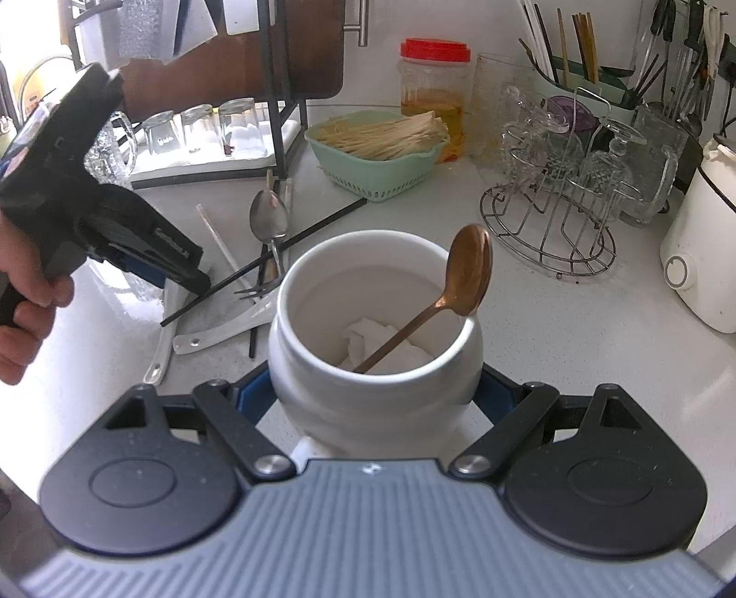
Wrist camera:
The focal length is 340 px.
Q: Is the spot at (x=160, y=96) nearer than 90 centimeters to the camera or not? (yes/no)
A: Yes.
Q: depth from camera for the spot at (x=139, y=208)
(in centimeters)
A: 15 centimeters.
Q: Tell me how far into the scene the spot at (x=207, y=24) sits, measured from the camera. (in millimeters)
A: 273 millimeters.
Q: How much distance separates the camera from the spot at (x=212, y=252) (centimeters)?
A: 31 centimeters.
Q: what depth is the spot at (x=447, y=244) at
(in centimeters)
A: 32 centimeters.
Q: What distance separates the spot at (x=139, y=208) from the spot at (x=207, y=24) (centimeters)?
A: 29 centimeters.
